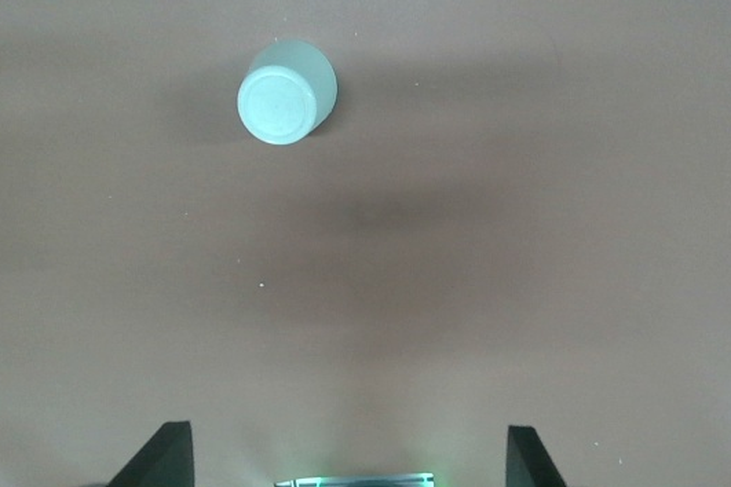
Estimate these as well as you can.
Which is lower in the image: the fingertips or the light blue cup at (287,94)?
The fingertips.
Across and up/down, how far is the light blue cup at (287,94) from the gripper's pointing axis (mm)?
Left 60 millimeters, up 140 millimeters.
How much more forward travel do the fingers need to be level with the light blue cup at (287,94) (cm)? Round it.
23 centimeters.
